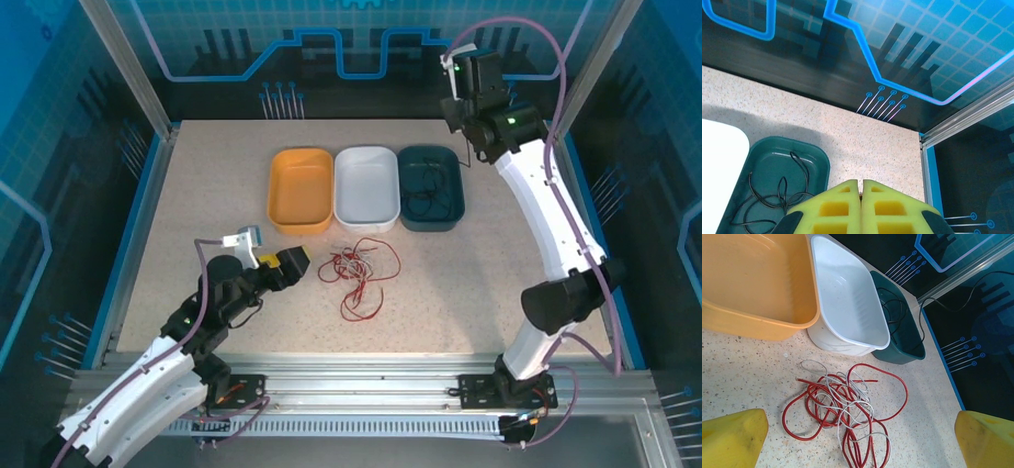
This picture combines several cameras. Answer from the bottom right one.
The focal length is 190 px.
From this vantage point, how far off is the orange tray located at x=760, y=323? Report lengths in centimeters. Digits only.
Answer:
20.9
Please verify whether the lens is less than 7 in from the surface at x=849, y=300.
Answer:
no
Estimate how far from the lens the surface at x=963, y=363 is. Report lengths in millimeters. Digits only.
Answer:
761
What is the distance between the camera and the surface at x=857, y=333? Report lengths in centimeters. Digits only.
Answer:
42.0
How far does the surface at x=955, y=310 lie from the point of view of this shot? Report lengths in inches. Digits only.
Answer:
32.3
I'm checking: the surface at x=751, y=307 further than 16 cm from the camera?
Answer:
yes
